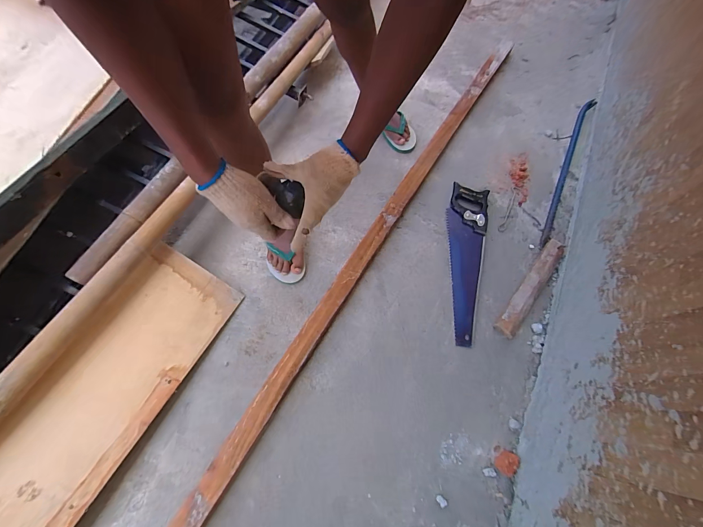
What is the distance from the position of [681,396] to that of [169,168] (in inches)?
45.58

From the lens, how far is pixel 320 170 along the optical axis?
488 mm

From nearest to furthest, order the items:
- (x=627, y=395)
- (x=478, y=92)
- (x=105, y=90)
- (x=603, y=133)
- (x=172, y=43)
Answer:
(x=172, y=43) → (x=627, y=395) → (x=105, y=90) → (x=603, y=133) → (x=478, y=92)

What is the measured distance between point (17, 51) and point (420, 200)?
1288 millimetres

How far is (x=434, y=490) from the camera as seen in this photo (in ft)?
2.368

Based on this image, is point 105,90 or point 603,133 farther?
point 603,133

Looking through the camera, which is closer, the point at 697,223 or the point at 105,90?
the point at 697,223

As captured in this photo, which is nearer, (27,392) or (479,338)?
(27,392)

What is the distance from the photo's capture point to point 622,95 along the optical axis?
1077 mm

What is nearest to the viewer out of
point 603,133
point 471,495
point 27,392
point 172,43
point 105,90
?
point 172,43

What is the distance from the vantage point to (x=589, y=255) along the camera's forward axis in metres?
0.842

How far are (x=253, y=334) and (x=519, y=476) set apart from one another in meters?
0.716

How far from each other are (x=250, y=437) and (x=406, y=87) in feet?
2.544

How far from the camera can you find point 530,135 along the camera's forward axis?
1.240 metres

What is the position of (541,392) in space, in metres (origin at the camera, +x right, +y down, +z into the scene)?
(0.476, 0.323, 0.791)

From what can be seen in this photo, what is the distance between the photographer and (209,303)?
853 mm

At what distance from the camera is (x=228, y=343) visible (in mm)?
841

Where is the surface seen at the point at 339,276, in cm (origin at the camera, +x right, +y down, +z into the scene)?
(-3.4, 3.6, 90.0)

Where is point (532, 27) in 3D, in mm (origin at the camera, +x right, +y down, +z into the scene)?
(864, -1131, 1513)

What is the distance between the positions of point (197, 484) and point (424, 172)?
3.506 feet

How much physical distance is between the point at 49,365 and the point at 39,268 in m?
0.286

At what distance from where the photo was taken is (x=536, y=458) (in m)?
0.684

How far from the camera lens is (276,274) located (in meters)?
0.916
